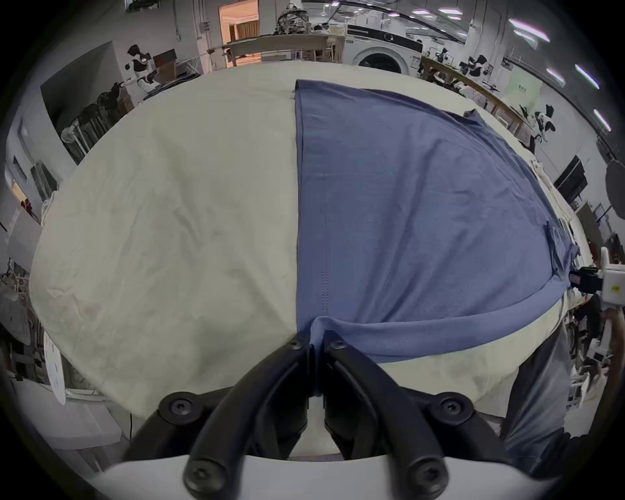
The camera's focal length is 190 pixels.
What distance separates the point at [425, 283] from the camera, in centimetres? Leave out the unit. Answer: 17.2
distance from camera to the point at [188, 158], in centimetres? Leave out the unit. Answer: 18.0
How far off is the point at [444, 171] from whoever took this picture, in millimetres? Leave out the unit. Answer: 221
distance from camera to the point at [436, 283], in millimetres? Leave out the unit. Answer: 174
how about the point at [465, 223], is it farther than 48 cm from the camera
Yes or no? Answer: no
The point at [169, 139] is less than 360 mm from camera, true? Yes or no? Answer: yes
